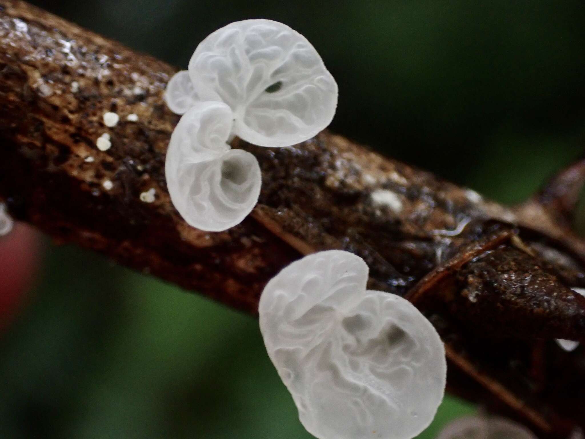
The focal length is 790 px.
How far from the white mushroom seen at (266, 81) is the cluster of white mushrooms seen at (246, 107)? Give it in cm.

0.2 centimeters

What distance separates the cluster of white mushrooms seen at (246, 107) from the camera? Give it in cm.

4.2 centimeters

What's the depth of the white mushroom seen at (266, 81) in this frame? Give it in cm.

4.2 centimeters

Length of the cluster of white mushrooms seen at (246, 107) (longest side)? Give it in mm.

11 millimeters

